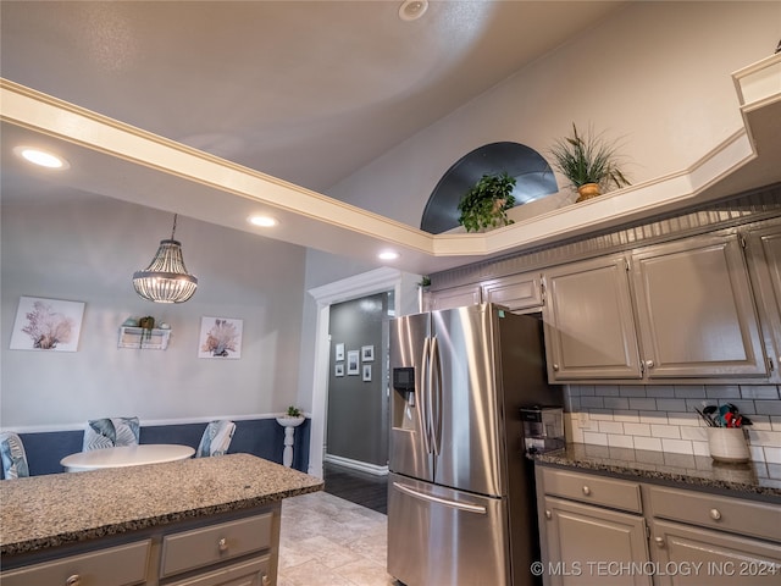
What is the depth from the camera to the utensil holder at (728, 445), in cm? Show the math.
Edges: (708, 445), (749, 445)
Actual size across the view ≈ 20.2 cm
Size in the image = 749 − 708 = 41 px
Focal length ≈ 380 px
Depth = focal length × actual size ÷ size in the image = 380 × 20.2 ÷ 41 = 187.2 cm
